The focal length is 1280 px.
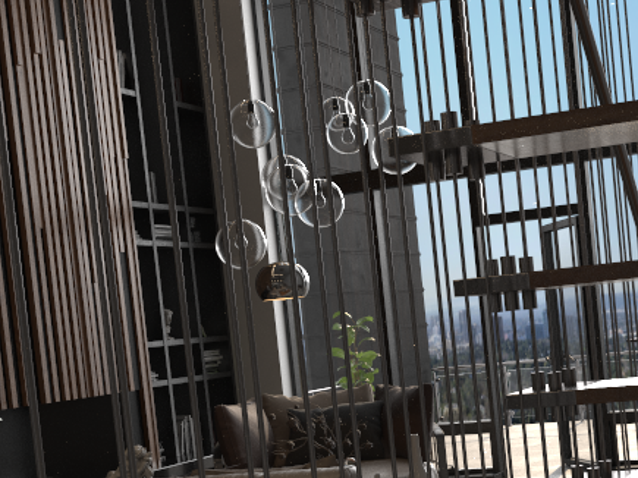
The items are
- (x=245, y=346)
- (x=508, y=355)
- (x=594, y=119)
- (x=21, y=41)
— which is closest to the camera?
(x=594, y=119)

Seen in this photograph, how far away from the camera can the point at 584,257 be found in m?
2.96

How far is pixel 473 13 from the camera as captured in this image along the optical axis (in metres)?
10.1

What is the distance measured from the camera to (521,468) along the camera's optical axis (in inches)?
408

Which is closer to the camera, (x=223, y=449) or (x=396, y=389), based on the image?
(x=223, y=449)

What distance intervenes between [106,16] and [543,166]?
3305mm

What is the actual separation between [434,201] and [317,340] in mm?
1513

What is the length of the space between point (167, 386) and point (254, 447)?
5.76 ft

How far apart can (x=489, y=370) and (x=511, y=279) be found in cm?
774

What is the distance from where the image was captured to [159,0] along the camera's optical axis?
34.0 feet

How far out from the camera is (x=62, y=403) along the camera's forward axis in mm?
8765

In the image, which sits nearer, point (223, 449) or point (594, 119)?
point (594, 119)

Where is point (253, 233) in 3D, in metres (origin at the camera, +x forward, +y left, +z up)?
(6.13, 0.30, 0.02)

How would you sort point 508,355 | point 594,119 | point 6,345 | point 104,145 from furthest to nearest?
point 508,355 → point 104,145 → point 6,345 → point 594,119

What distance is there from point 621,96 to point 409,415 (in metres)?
3.09

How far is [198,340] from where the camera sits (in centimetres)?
1014

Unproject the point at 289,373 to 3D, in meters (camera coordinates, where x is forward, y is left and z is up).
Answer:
(10.52, 0.24, -1.10)

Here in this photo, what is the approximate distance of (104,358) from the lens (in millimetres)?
8732

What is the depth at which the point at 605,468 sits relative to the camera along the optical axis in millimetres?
2730

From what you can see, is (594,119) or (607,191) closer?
(594,119)

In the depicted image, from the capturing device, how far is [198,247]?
10.3m

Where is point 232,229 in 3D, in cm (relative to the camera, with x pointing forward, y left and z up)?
(612, 40, 4)

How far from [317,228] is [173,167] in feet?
28.5
